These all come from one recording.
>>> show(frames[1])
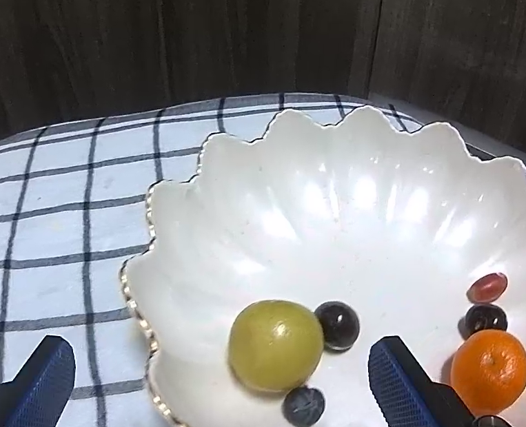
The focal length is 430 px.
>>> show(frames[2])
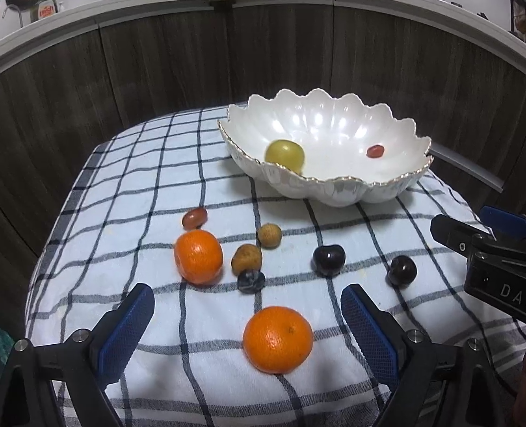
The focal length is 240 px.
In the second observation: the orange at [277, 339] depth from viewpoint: 5.1 in
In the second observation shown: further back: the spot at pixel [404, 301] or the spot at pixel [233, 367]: the spot at pixel [404, 301]
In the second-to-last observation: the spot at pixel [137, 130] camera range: 15.4 in
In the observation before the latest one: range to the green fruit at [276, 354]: 7.4 in
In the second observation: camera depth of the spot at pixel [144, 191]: 11.4 in
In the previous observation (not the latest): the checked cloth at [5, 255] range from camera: 10.6 in
